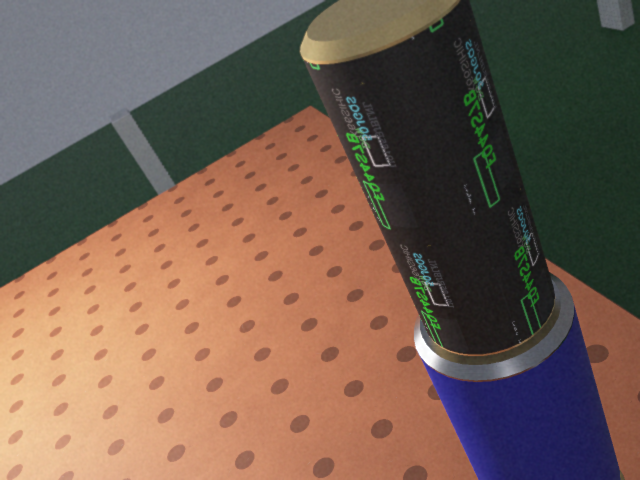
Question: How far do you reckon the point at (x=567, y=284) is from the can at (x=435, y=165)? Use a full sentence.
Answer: The Euclidean distance from the point at (x=567, y=284) to the can at (x=435, y=165) measures 0.449 m.

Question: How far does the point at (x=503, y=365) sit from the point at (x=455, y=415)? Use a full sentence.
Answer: Between the point at (x=455, y=415) and the point at (x=503, y=365), the distance is 0.044 m.

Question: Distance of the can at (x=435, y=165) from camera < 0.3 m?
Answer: yes

